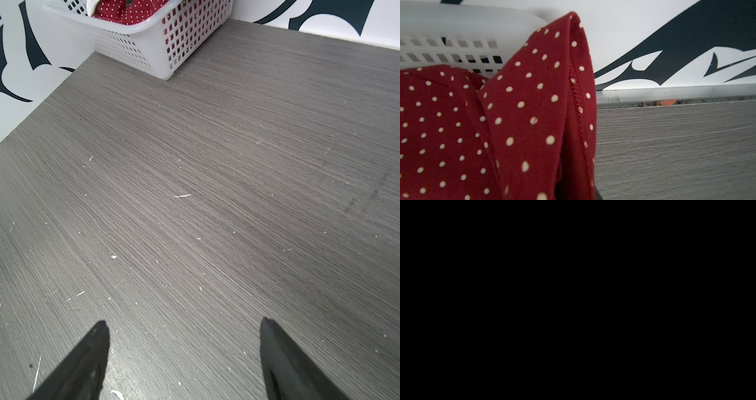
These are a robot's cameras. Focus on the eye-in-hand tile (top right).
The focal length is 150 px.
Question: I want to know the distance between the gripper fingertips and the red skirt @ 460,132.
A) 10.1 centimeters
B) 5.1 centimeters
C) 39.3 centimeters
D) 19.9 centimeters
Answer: A) 10.1 centimeters

